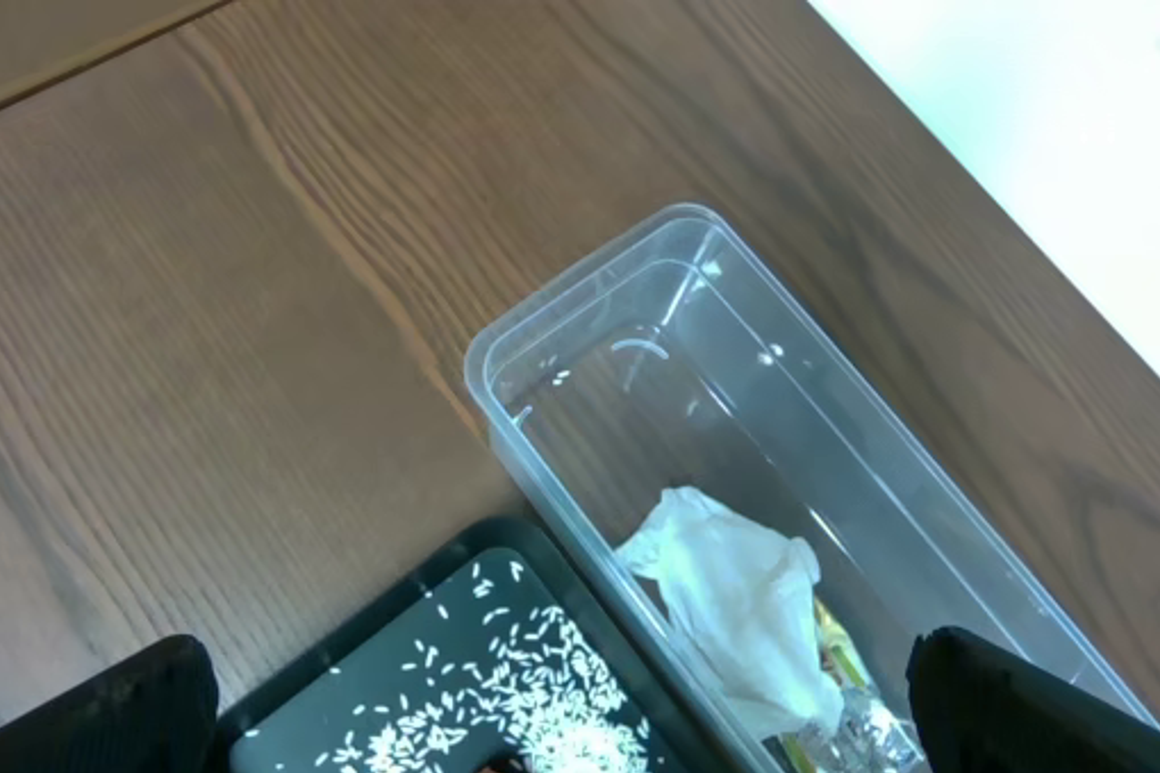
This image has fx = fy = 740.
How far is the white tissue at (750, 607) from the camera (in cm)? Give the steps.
Actual span: about 13.3 cm
Edges: (671, 489), (834, 733)
Apparent span = sqrt((834 - 671)^2 + (733 - 489)^2) = 293 px
Distance = focal length * actual span / apparent span = 740 * 13.3 / 293 = 33.6 cm
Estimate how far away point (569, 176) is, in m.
0.434
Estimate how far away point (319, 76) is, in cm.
42.9
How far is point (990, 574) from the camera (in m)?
0.318
